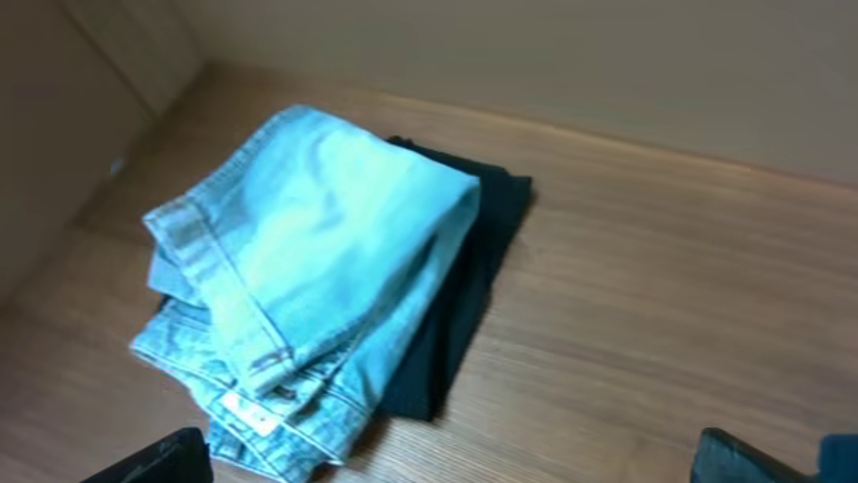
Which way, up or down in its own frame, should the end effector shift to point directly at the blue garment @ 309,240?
Move the gripper down.
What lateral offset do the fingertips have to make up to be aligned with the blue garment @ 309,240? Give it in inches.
Best guess: 4.8 inches to the left.
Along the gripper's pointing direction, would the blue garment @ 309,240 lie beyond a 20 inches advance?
no
